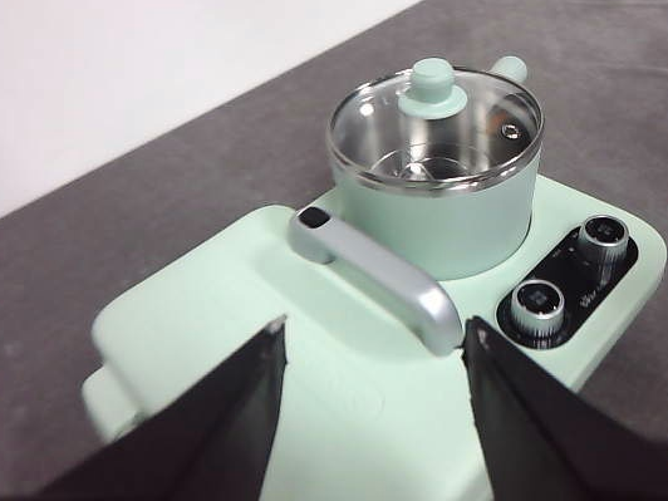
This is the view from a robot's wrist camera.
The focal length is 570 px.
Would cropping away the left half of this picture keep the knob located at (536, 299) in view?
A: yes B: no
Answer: A
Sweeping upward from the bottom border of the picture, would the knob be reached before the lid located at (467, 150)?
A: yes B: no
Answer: A
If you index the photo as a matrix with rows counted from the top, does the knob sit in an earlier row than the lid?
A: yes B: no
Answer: B
